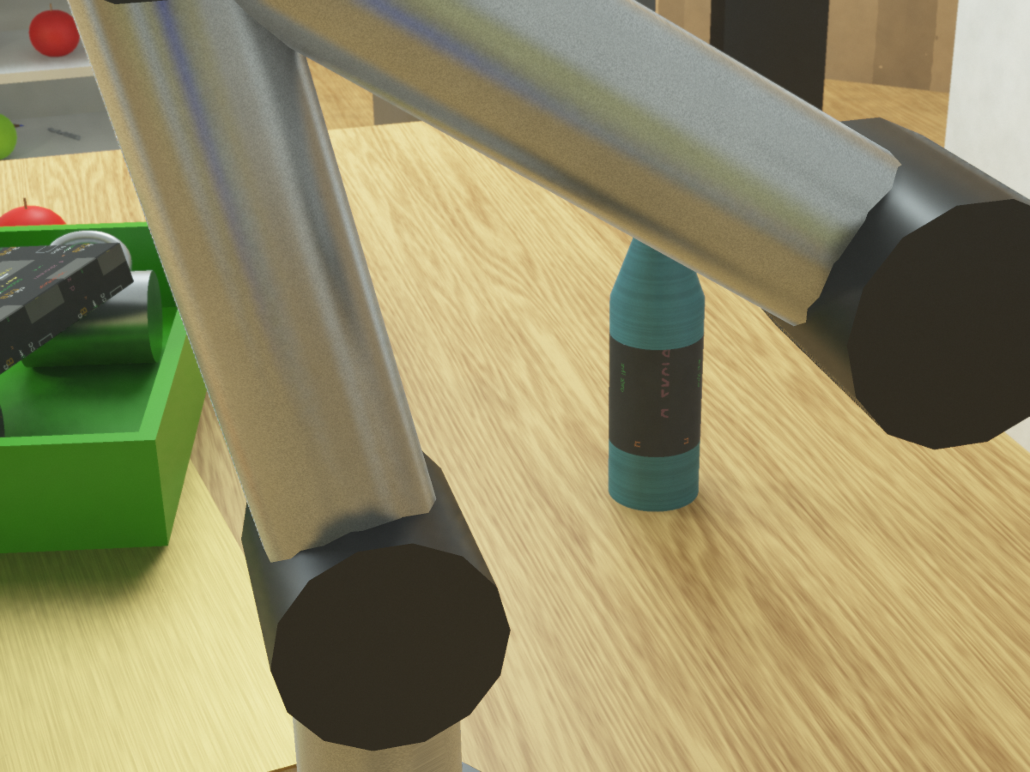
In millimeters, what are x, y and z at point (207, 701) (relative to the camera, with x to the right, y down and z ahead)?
(-166, 170, 907)

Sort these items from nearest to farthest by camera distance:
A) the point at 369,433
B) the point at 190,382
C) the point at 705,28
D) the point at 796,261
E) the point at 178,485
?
1. the point at 796,261
2. the point at 369,433
3. the point at 178,485
4. the point at 190,382
5. the point at 705,28

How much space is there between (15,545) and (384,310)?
439mm

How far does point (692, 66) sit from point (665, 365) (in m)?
0.476

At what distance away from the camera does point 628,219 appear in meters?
0.597

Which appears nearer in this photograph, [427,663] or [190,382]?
[427,663]

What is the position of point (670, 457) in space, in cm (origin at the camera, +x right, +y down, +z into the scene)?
(10.0, 4.6, 107.3)

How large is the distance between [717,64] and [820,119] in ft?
0.144

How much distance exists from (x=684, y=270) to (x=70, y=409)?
18.90 inches

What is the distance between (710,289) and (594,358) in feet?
0.568

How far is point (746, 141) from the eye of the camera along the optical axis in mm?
580

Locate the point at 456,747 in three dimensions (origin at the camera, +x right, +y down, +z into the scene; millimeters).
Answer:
(-25, 157, 728)

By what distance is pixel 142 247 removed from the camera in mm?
1379

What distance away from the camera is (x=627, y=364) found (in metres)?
1.052

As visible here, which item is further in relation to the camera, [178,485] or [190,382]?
[190,382]

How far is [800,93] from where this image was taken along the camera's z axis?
305.5 cm

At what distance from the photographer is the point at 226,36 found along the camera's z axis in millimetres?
562

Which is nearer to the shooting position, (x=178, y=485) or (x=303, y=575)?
(x=303, y=575)

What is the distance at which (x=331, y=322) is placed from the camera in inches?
24.27

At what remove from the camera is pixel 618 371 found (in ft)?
3.480

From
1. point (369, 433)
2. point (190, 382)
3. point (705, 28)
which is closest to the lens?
point (369, 433)

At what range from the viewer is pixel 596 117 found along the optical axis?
0.569 meters

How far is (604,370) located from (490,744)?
0.468 metres
